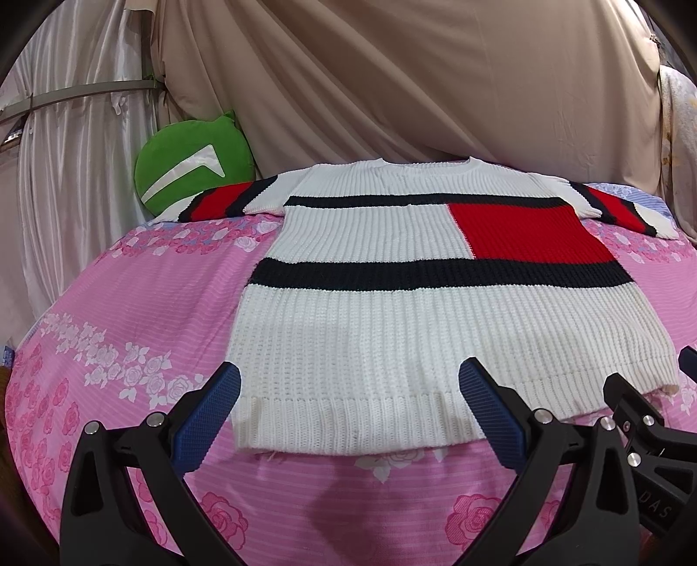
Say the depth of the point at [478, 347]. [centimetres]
around 15.8 centimetres
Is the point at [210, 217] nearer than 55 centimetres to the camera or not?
yes
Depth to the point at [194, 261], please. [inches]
around 12.0 inches
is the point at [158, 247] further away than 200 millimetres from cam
yes
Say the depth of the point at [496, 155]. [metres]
around 0.465 metres
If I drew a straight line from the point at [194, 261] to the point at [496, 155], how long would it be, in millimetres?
around 596 millimetres
